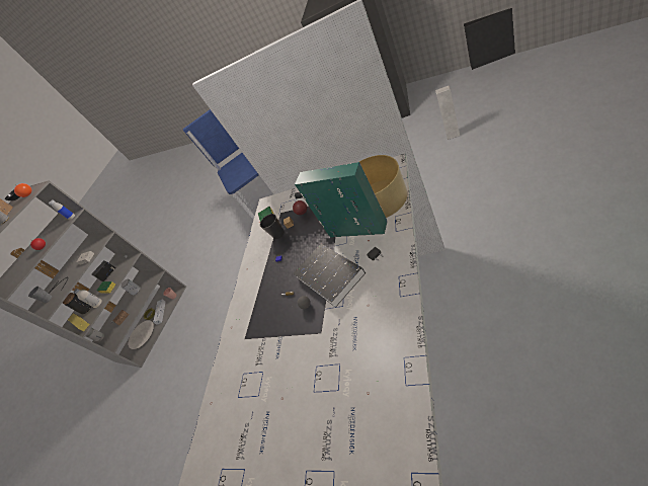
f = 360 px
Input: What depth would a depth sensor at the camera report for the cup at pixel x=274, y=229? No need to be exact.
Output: Depth: 133 cm.
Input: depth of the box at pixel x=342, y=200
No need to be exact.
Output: Roughly 108 cm.
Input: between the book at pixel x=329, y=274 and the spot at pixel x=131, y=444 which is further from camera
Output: Probably the spot at pixel x=131, y=444.
